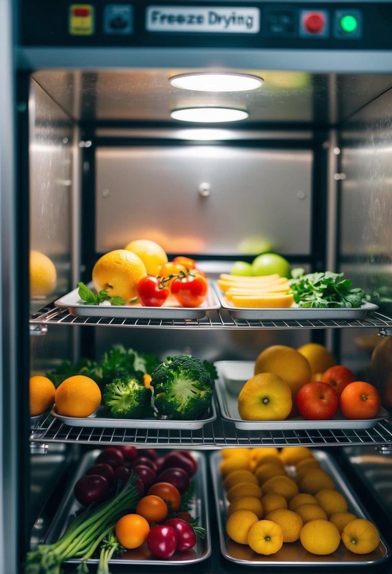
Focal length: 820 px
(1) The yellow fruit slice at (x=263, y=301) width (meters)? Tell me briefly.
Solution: Roughly 0.02 metres.
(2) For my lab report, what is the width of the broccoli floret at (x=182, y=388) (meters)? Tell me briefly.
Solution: About 0.10 metres across.
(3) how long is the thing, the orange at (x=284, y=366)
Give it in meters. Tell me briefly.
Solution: 0.10 metres end to end.
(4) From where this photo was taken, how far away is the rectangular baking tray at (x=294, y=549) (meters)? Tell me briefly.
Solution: Roughly 1.30 metres from the viewpoint.
